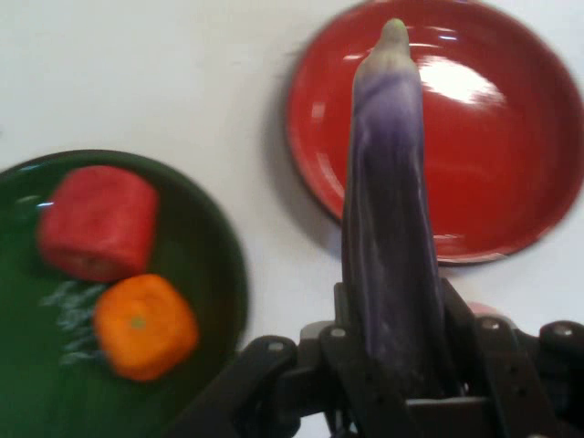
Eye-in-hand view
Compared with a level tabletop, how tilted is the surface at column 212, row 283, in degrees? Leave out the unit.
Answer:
41
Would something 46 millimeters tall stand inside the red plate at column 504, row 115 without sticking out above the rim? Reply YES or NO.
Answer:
NO.
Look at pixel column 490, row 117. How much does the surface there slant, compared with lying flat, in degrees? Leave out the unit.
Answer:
2
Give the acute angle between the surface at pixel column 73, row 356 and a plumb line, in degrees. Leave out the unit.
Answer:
89
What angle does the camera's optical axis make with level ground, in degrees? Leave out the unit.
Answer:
68
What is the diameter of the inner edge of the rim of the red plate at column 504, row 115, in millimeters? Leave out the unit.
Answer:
227
